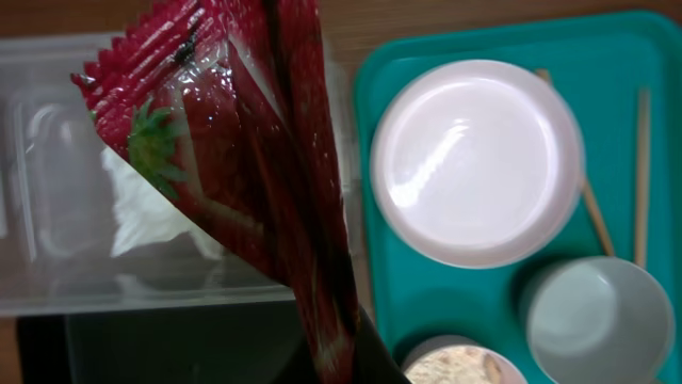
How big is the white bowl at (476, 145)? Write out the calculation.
Actual size ~ 19.1 cm
Edge pixels: (371, 163), (582, 163)
Apparent size = 582 - 371 = 211 px
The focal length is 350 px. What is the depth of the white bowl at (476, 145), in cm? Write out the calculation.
Distance = focal length * actual size / apparent size = 350 * 19.1 / 211 = 31.7 cm
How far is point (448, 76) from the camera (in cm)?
30.9
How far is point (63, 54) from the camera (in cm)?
31.4
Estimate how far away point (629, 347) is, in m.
0.309
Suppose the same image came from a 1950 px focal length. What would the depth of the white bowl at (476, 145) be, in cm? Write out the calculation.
Distance = focal length * actual size / apparent size = 1950 * 19.1 / 211 = 176.5 cm
